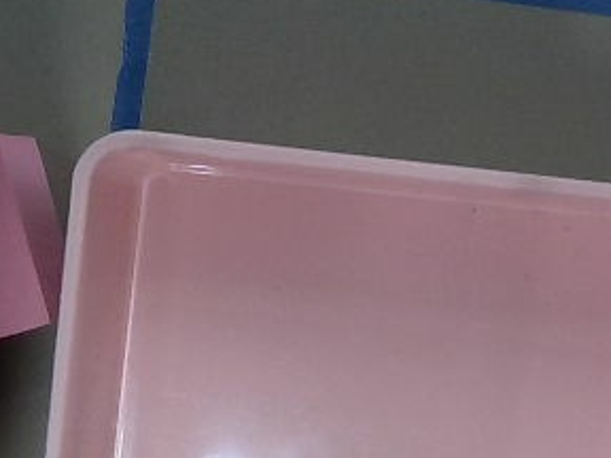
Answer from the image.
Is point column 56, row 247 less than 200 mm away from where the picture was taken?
No.

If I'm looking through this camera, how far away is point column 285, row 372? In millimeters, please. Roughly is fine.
363 mm.

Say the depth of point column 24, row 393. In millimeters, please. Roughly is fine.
357 mm.

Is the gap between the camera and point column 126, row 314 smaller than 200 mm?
No.

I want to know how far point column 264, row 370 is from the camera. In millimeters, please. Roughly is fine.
362 mm.

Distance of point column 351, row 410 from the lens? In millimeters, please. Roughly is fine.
366 mm.

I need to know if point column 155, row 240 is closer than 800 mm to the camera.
Yes.

